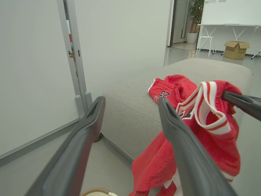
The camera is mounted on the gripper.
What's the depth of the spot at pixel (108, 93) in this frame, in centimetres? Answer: Maybe 62.4 cm.
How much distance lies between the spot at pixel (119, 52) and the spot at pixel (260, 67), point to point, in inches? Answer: Approximately 110.4 in.
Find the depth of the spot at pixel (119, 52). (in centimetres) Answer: Looks like 94.6 cm.
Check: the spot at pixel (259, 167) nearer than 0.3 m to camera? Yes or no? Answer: no
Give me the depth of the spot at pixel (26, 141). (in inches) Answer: The camera is 26.4 in from the spot at pixel (26, 141).
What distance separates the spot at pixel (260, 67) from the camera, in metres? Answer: The spot at pixel (260, 67) sits about 2.326 m away.
